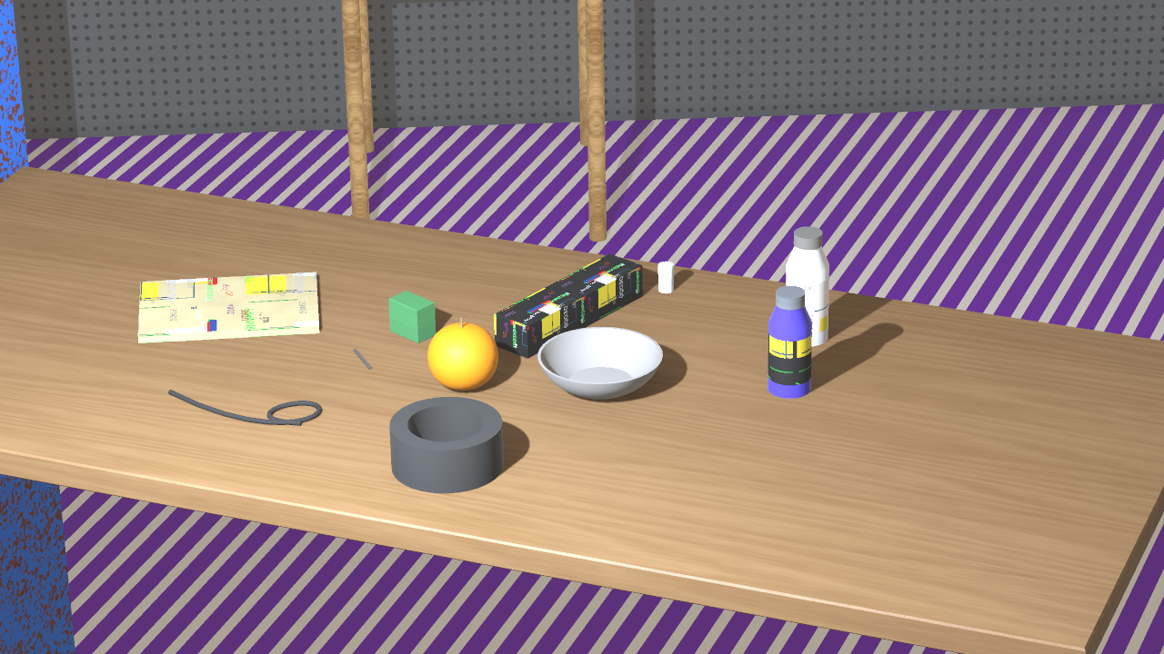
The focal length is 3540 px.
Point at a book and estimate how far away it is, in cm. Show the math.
Pixel: (228, 307)
Endpoints: (139, 312), (317, 302)
Size in the image = sqrt((317 - 139)^2 + (312 - 302)^2) = 178 px
Physical size: about 19.1 cm
Depth = focal length * physical size / size in the image = 3540 * 19.1 / 178 = 379.9 cm
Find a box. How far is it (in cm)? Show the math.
Pixel: (568, 304)
Endpoints: (556, 282), (580, 328)
Size in the image = sqrt((580 - 556)^2 + (328 - 282)^2) = 52 px
Physical size: about 5.6 cm
Depth = focal length * physical size / size in the image = 3540 * 5.6 / 52 = 381.2 cm
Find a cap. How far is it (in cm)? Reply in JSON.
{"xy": [666, 277], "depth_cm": 383.0}
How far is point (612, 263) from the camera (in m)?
3.819
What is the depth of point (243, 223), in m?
4.017
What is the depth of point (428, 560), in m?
4.808
